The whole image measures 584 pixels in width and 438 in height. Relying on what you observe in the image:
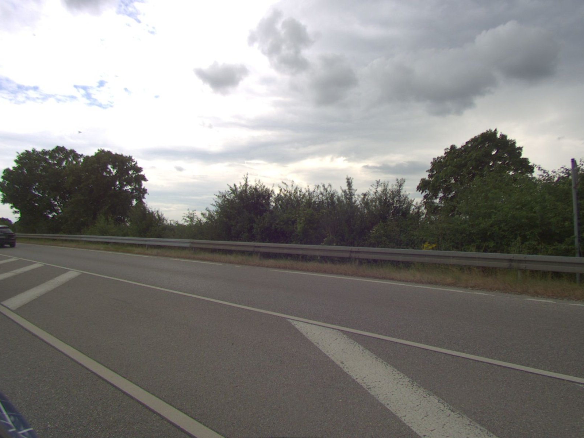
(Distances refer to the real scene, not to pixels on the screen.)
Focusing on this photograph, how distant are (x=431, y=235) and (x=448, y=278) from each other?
245 centimetres

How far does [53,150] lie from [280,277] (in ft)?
131

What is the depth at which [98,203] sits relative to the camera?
36.4 m

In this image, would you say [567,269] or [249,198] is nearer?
[567,269]

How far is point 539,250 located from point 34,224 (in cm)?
4850

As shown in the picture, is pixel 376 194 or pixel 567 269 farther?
pixel 376 194

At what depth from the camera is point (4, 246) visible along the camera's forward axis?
21.9m

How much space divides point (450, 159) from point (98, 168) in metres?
31.3

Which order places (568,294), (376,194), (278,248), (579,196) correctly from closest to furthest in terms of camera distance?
1. (568,294)
2. (579,196)
3. (278,248)
4. (376,194)

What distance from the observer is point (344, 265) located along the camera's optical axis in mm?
12376

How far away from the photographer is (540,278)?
8.24 m

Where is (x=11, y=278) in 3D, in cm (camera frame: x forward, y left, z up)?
(1003, 783, -161)

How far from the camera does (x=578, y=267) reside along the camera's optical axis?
7.23m

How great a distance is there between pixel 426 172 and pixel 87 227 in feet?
103

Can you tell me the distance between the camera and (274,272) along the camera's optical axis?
35.2ft

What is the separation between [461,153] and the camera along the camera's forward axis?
30134 mm

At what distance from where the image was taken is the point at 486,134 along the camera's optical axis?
29.2 metres

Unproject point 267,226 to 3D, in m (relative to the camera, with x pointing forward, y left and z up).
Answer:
(14.90, 1.01, -0.32)

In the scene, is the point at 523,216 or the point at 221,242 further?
the point at 221,242

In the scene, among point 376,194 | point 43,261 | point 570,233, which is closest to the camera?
point 570,233

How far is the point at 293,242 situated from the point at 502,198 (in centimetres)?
727

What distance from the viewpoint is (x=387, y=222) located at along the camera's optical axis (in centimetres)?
1256

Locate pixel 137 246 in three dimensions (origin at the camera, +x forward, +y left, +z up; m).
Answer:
(21.67, 9.31, -1.59)
